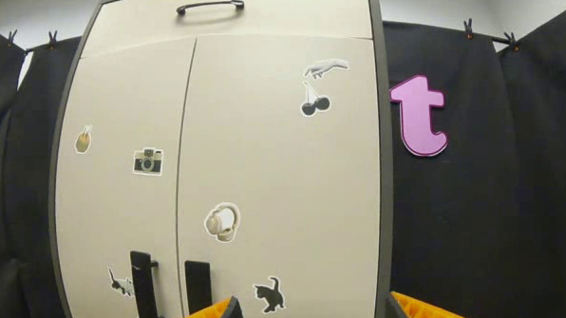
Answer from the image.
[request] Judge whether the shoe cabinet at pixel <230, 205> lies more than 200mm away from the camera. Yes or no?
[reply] yes
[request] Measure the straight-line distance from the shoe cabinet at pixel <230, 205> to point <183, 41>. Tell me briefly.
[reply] distance from the shoe cabinet at pixel <230, 205> to point <183, 41> is roughly 312mm
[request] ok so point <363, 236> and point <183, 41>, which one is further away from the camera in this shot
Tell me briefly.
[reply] As for point <363, 236> and point <183, 41>, the farther away is point <183, 41>.
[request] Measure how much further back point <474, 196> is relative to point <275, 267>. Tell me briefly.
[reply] With point <275, 267> set to zero depth, point <474, 196> sits at 426mm.
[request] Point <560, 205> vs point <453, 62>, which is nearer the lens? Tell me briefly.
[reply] Of point <560, 205> and point <453, 62>, the lower depth value goes to point <560, 205>.
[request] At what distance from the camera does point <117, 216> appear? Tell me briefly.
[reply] From where the picture was taken, point <117, 216> is about 398mm away.
